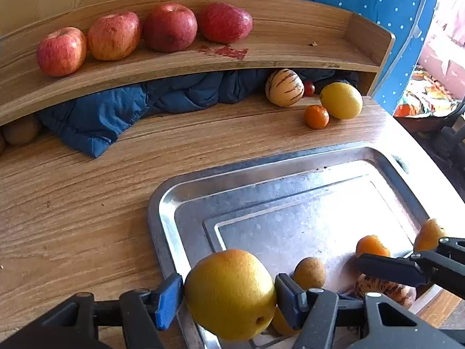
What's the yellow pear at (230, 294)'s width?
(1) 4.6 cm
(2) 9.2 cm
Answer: 1
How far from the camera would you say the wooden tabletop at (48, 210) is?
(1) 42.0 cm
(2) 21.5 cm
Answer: 2
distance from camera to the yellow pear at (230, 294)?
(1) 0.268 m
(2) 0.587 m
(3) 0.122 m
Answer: 3
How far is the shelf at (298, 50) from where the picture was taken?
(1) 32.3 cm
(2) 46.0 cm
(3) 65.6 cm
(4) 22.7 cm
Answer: 1
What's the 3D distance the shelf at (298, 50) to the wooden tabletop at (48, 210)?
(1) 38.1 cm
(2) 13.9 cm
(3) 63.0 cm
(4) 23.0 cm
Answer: 1
